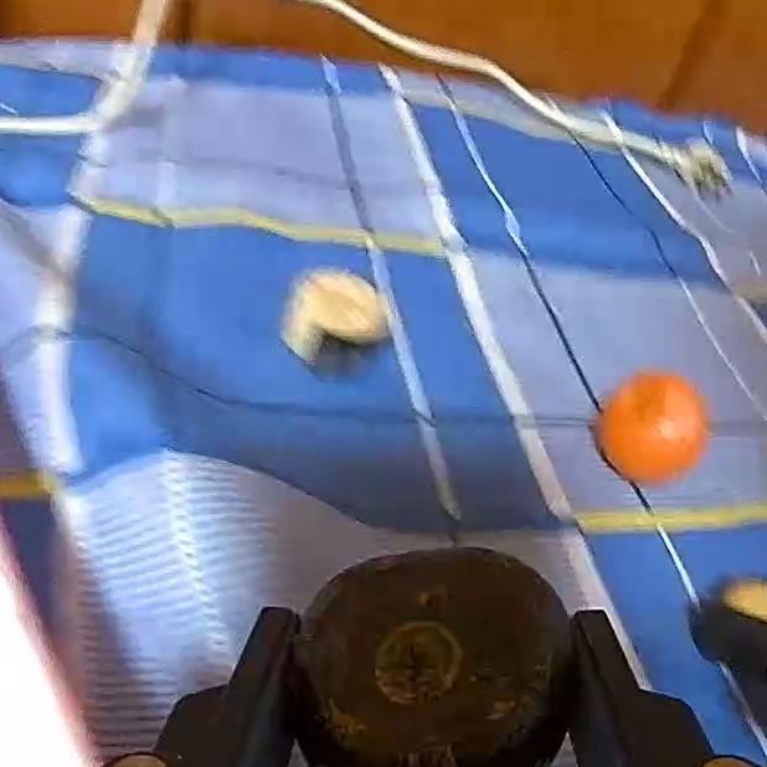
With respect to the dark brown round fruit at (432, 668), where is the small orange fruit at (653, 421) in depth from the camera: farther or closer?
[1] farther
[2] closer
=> [1]
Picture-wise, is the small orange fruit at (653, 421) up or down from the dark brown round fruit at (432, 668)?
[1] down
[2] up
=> [2]
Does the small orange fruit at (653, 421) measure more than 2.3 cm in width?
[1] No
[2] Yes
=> [2]
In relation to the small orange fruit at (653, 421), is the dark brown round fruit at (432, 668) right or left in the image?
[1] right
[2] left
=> [2]
